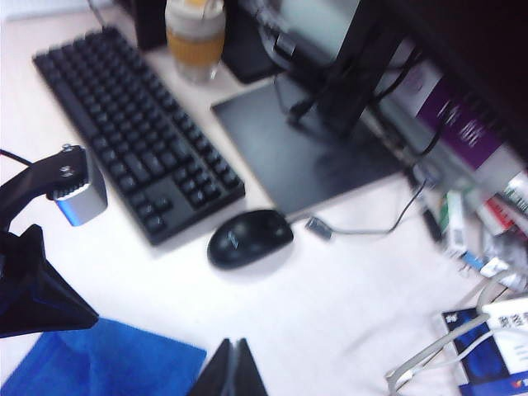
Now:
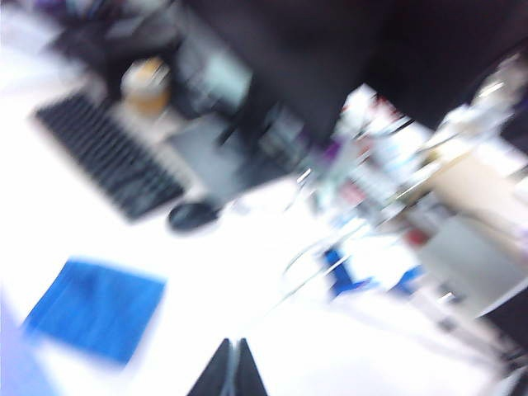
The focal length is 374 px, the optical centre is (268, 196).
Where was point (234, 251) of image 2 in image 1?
[308, 304]
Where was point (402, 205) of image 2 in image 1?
out of view
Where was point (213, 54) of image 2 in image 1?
out of view
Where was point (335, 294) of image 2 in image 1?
out of view
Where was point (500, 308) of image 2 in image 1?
out of view
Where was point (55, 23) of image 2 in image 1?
out of view
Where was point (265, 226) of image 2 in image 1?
[354, 261]
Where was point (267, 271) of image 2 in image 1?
[359, 345]
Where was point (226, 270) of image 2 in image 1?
[295, 338]
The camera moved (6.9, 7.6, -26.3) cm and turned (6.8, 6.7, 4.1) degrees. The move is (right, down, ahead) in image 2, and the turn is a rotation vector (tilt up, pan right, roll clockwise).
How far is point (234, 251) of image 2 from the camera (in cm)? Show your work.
Match in image 1: (308, 304)
Lens distortion: small
With the camera's turn undone = (308, 304) rotated by (-6.8, -6.7, -4.1) degrees = (274, 351)
Shift in y = 351 − 251 = 100 px
Pixels from centre = 351 − 196 = 155 px
Depth = (focal length × move down − pixels from centre × move ahead) / shift = (374 × 7.6 − 155 × (-26.3)) / 100 = (2842.4 − (-4076.5)) / 100 = 6918.9 / 100 = 69.2 cm
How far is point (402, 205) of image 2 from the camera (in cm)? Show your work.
Match in image 1: out of view, so can't triangulate
Depth ≈ 78.6 cm
